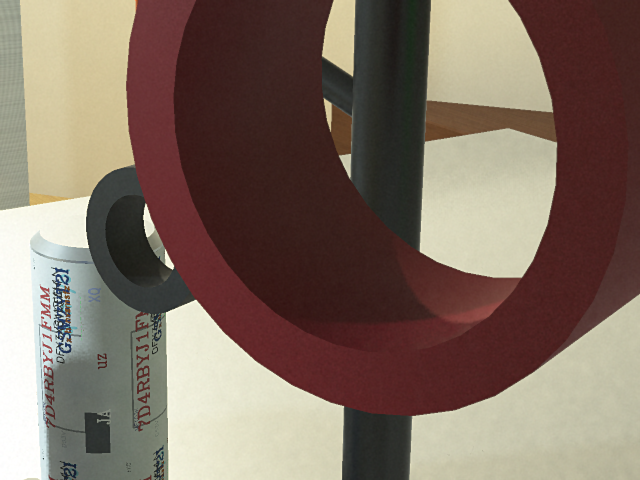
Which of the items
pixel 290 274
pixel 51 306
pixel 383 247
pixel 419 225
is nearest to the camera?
pixel 290 274

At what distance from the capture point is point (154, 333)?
54.6cm

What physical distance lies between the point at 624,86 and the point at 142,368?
0.369 m

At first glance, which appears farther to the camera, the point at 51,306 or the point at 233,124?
the point at 51,306

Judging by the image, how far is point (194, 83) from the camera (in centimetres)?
25.4

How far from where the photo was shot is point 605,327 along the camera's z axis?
2.692 feet

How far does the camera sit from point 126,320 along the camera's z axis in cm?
53.3

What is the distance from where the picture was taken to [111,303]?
0.529 metres

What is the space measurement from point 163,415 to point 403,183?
217mm

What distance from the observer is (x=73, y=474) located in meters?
0.551

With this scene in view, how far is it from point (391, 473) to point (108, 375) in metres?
0.163

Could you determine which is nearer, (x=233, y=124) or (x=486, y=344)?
(x=486, y=344)

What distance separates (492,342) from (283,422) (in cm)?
47.3

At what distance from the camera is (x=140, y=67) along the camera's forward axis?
0.829ft

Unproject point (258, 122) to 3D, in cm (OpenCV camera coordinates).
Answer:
(-1.2, -2.3, 27.2)

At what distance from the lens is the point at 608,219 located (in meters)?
0.207

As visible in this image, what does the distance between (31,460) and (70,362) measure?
0.128m

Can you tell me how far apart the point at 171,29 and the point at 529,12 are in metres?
0.071

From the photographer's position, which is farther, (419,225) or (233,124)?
(419,225)

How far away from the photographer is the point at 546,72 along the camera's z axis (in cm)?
20.7

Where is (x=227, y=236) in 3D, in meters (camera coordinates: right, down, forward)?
(-0.017, -0.001, 0.257)

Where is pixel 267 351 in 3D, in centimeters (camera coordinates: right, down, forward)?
(-1.0, 2.0, 25.2)

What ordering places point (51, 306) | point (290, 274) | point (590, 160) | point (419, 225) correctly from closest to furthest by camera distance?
point (590, 160) → point (290, 274) → point (419, 225) → point (51, 306)
